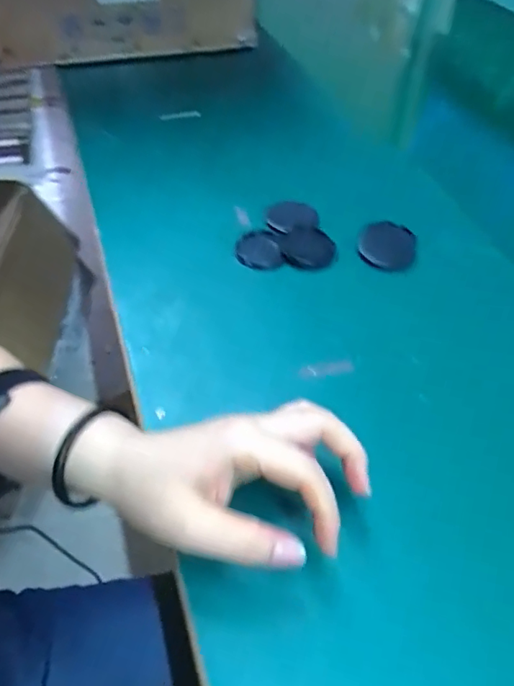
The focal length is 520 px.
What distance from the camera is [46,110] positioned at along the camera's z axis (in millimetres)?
2285

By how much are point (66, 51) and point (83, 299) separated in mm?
592

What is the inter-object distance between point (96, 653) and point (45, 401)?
0.735 feet

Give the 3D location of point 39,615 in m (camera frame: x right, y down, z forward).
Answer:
(-0.174, 0.218, 0.420)

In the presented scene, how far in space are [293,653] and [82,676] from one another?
0.291m

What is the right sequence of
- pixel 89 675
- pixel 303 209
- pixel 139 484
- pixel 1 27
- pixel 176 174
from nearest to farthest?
pixel 139 484
pixel 89 675
pixel 303 209
pixel 176 174
pixel 1 27

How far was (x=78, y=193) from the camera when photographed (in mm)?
1881

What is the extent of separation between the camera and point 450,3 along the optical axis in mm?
1248

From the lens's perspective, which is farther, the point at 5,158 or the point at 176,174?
the point at 5,158

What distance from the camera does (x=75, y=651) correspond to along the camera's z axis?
40.4 cm

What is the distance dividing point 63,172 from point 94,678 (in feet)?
6.154

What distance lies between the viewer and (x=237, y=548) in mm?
249

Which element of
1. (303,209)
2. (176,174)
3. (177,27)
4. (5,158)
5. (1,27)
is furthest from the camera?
(5,158)

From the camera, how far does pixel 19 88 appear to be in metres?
2.135

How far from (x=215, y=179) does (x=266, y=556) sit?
0.465 metres

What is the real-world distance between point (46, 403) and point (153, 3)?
64.4cm

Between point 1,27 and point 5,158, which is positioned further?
point 5,158

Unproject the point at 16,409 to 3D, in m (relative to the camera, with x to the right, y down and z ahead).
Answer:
(-0.145, 0.040, 0.315)

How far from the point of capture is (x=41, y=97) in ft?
7.517

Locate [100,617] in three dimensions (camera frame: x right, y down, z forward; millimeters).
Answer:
(-129, 226, 431)

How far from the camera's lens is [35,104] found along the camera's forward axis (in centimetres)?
225.3

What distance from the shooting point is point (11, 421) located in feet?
1.022

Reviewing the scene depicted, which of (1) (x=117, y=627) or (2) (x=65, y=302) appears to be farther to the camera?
(2) (x=65, y=302)
